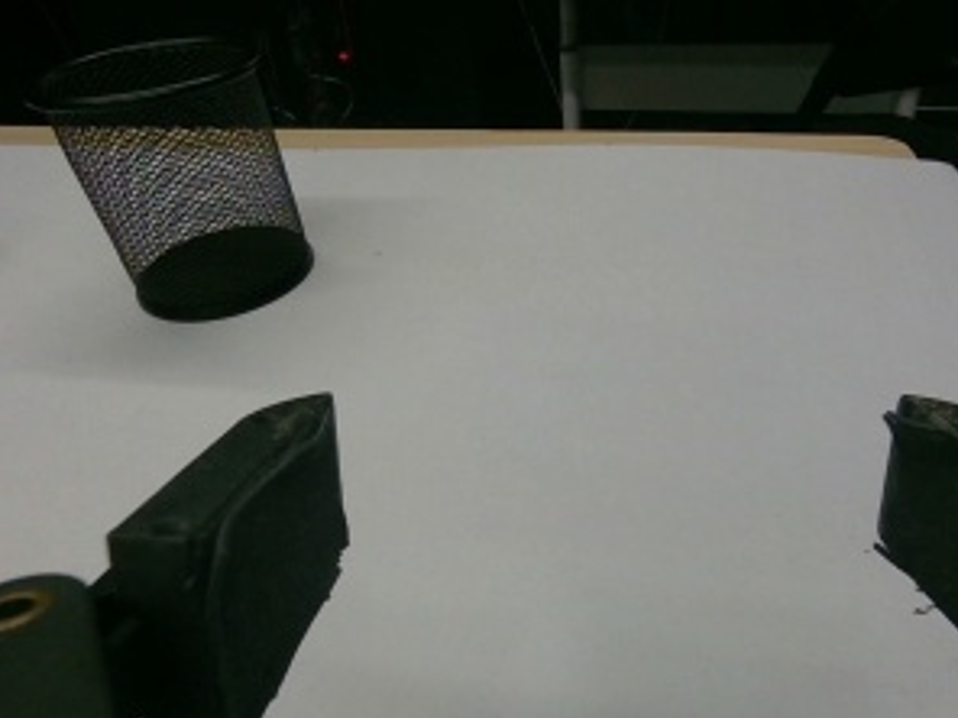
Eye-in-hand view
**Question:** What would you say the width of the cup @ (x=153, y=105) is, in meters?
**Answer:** About 0.076 m.

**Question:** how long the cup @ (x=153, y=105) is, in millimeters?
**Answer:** About 127 mm.

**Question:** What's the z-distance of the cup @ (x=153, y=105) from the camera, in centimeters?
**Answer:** About 25.8 cm.

